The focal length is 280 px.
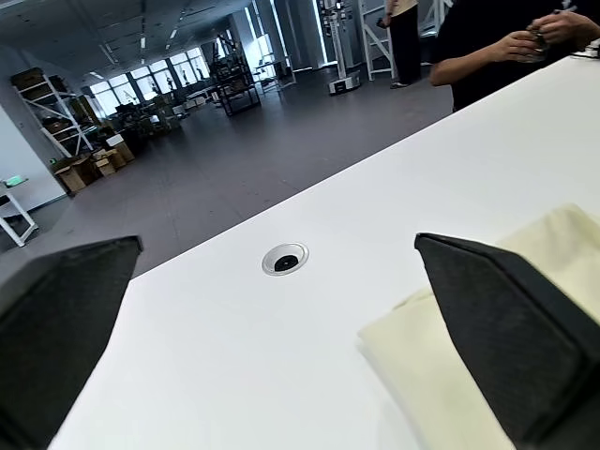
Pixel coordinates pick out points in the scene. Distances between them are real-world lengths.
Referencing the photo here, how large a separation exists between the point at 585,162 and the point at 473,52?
2.650 ft

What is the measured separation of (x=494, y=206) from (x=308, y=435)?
0.990 feet

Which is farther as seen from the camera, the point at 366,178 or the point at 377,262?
the point at 366,178

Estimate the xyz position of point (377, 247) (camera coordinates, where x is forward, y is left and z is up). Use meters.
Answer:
(0.329, -0.092, -0.012)

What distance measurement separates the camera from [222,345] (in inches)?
11.19

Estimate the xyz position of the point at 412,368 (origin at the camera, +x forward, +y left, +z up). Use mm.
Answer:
(213, -85, -99)

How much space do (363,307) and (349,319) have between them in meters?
0.018

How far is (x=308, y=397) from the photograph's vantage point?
0.726ft

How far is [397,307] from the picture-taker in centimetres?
25.8

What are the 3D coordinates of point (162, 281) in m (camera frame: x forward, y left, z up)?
(0.401, 0.192, -0.063)

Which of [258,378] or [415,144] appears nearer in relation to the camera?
[258,378]

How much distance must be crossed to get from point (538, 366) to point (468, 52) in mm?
1218

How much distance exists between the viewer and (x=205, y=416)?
233 mm

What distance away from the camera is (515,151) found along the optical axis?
0.397m

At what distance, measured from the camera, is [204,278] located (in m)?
0.379

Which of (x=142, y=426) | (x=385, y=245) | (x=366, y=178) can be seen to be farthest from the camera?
(x=366, y=178)

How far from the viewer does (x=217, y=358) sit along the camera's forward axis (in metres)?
0.275

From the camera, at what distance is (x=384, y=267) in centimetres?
30.2

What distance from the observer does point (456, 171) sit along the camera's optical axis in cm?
40.2

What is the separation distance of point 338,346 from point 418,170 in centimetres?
31.1

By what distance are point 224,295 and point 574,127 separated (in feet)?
1.767

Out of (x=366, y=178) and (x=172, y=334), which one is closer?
(x=172, y=334)

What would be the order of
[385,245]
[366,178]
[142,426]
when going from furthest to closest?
1. [366,178]
2. [385,245]
3. [142,426]
